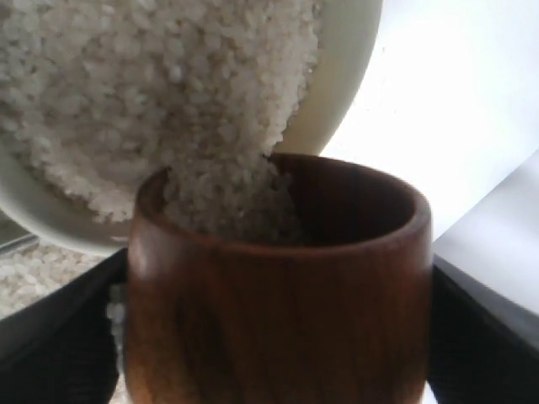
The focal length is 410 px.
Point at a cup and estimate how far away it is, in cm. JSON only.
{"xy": [279, 279], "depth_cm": 6.8}
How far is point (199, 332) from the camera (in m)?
0.07
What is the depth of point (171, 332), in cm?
7.6
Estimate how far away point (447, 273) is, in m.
0.09
